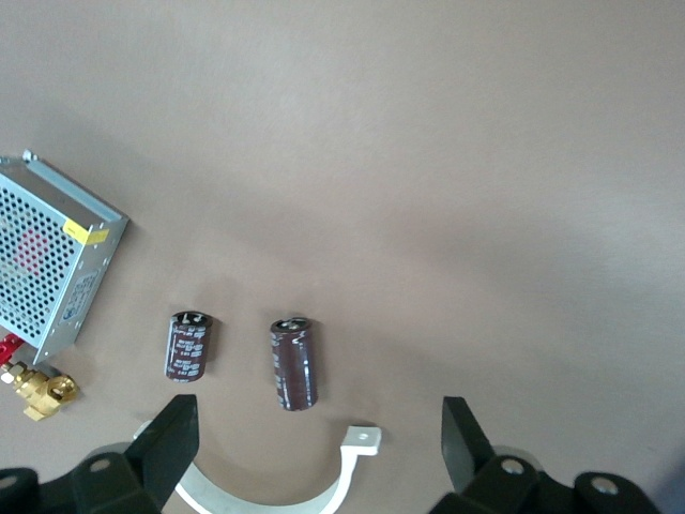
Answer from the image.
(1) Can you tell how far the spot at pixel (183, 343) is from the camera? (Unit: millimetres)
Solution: 299 mm
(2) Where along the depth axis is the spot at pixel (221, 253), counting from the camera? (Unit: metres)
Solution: 0.310 m
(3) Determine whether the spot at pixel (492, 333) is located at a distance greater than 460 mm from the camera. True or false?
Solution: false
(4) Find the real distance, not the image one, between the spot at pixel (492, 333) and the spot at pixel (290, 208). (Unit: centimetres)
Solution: 16.7 cm
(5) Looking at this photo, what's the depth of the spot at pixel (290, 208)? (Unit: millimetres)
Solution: 293 mm
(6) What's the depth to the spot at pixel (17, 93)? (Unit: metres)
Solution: 0.307 m
